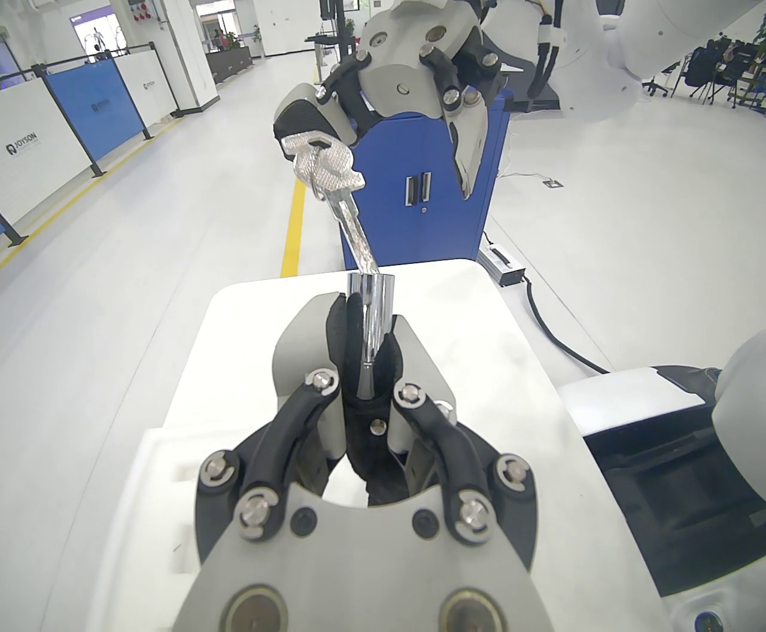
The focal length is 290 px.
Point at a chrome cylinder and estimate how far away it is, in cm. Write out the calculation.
Pixel: (371, 292)
Edge pixels: (371, 274), (371, 398)
Apparent span = 398 − 274 = 124 px
Real span ≈ 4.8 cm
Depth = focal length × real span / apparent span = 290 × 4.8 / 124 = 11.2 cm
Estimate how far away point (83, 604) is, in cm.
69.8
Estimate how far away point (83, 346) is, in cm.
136.7
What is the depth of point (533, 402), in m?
0.412
